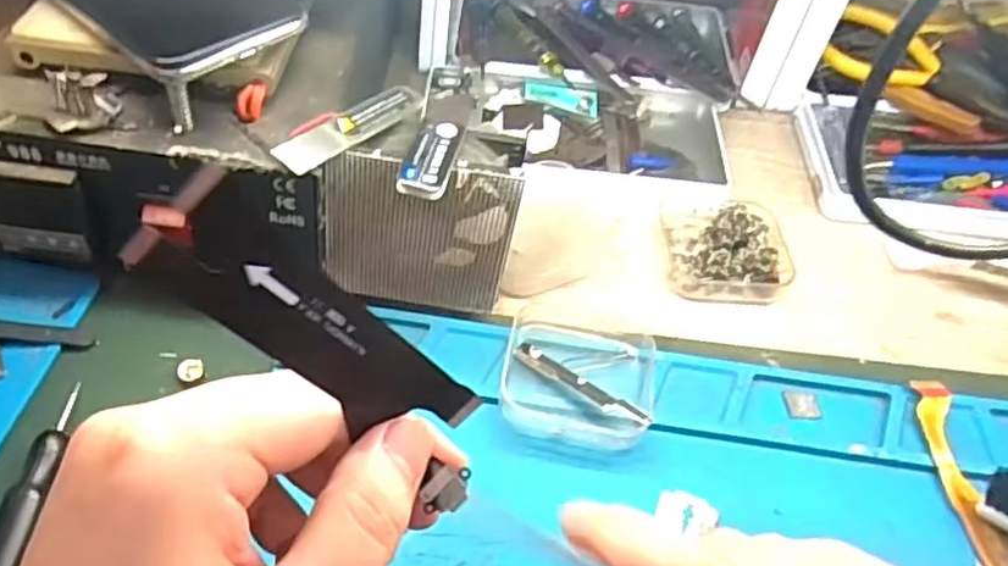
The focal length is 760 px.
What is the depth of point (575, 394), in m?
0.33
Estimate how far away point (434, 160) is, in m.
0.30
